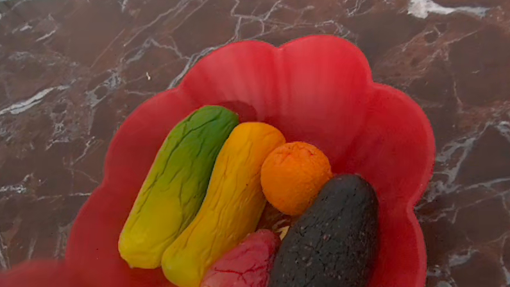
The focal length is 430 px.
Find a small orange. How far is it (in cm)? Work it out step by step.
Location: (296, 172)
Endpoints: (270, 203), (316, 147)
Apparent size = sqrt((316 - 270)**2 + (203 - 147)**2) = 72 px
True size ~ 4.6 cm
Depth = focal length * true size / apparent size = 430 * 4.6 / 72 = 27.5 cm
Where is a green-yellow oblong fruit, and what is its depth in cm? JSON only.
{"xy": [167, 201], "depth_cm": 29.9}
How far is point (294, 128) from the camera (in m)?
0.347
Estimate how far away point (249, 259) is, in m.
0.260
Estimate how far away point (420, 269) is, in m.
0.217
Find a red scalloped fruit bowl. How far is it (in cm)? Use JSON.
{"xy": [304, 86], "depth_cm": 33.6}
